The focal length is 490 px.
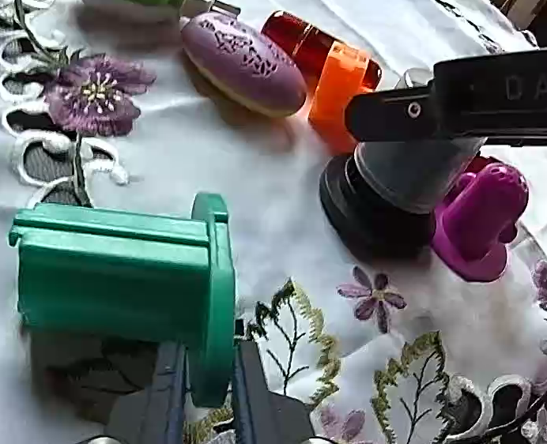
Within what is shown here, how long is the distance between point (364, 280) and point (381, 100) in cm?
7.0

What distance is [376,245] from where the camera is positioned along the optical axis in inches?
8.01

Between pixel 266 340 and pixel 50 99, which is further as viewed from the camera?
pixel 50 99

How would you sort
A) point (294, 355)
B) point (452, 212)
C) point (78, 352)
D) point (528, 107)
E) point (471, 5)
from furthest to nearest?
point (471, 5) > point (452, 212) > point (294, 355) > point (78, 352) > point (528, 107)

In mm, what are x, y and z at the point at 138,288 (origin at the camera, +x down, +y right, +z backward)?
(17, -34, -120)

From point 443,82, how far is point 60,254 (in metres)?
0.11

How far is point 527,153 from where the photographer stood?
1.087 feet

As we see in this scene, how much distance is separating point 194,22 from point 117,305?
0.17m

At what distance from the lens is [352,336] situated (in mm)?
170

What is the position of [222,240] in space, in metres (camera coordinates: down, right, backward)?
(0.005, -0.014, -0.130)

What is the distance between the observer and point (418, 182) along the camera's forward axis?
18.9 centimetres

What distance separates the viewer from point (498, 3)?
175.4cm

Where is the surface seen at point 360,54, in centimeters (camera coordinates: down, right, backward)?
(-8.3, 4.5, -23.0)

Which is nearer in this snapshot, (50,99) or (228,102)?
(50,99)

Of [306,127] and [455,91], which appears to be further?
[306,127]

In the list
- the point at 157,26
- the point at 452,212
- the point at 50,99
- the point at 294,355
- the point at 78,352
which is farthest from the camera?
the point at 157,26

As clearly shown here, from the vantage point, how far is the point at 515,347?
20.1 cm

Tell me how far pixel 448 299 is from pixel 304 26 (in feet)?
0.55

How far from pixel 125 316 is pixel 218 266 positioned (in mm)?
28

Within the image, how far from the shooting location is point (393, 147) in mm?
186

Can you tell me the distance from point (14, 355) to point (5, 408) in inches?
0.66

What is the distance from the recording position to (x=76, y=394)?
12.3 cm

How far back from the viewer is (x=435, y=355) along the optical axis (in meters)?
0.18
